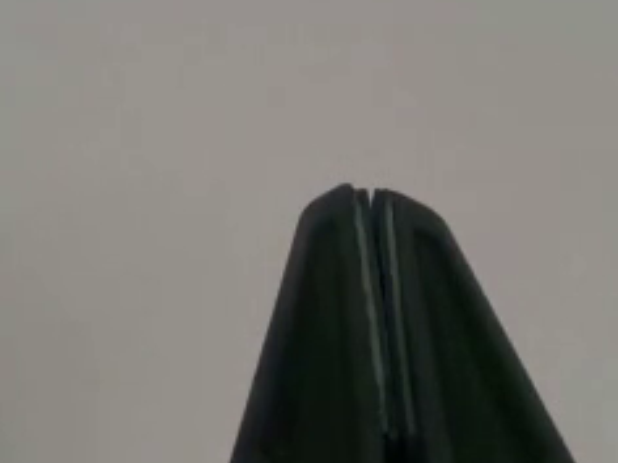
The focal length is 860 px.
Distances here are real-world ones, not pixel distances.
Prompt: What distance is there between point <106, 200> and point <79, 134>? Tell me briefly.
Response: Around 1.9 inches, point to point.

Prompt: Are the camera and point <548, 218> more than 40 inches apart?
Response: No.

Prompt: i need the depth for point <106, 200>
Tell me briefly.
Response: 16.3 inches or so.

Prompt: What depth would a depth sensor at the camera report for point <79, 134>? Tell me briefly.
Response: That's 17.4 inches.

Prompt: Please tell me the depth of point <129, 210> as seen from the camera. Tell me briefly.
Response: I'd say 16.2 inches.

